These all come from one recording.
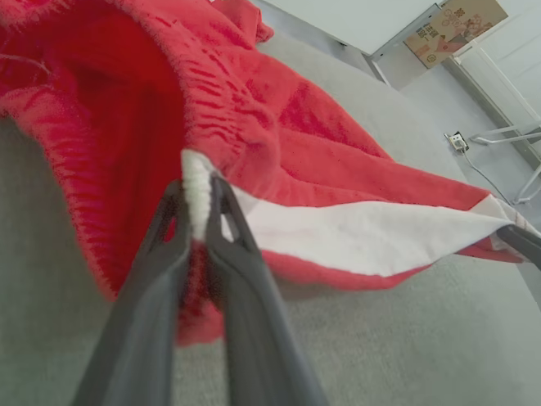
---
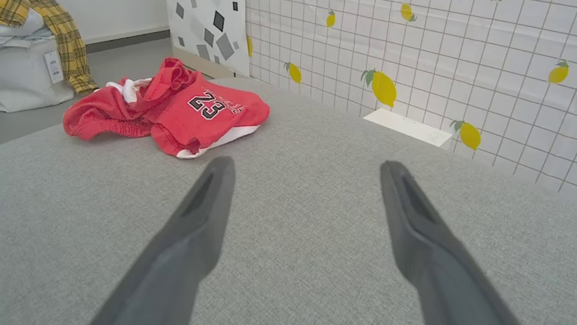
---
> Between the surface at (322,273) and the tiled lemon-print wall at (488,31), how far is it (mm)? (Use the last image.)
736 millimeters.
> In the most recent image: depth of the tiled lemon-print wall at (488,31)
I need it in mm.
773 millimeters.
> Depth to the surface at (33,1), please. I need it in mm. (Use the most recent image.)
1198 millimeters.
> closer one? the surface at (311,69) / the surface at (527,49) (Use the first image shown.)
The surface at (311,69).
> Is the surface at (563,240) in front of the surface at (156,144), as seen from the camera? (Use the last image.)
Yes.
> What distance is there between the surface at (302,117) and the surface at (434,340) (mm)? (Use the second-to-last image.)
164 millimeters.
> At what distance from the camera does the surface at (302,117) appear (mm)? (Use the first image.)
271 millimeters.
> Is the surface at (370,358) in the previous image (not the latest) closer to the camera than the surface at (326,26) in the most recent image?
Yes.
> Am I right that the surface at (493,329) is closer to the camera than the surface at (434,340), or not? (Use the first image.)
No.
